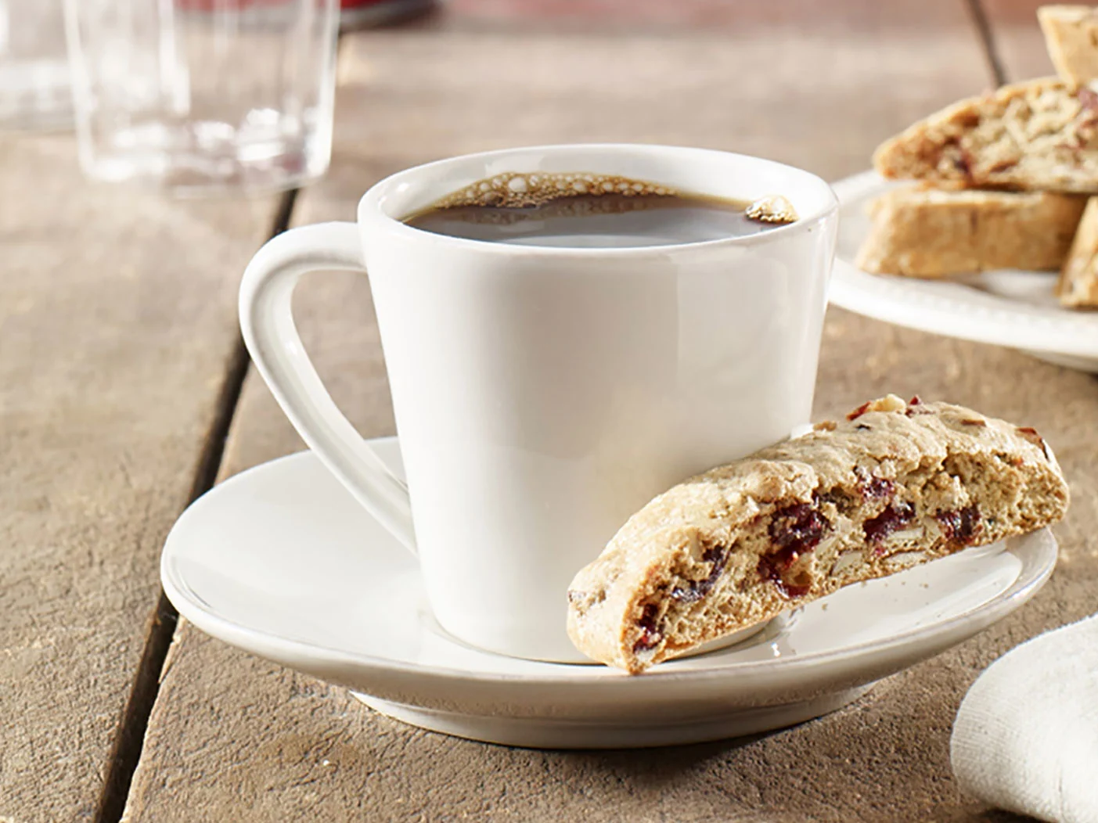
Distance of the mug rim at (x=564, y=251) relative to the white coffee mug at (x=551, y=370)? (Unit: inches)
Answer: 0.9 in or so.
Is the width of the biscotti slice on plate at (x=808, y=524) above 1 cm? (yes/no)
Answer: Yes
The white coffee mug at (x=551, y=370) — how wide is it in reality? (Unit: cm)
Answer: Around 8.9 cm across.
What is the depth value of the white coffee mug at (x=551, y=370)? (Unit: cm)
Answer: Roughly 41.5 cm from the viewpoint.
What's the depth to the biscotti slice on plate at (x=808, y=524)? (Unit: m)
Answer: 0.414 m.
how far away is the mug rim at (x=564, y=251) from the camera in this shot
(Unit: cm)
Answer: It's about 40.4 cm away.
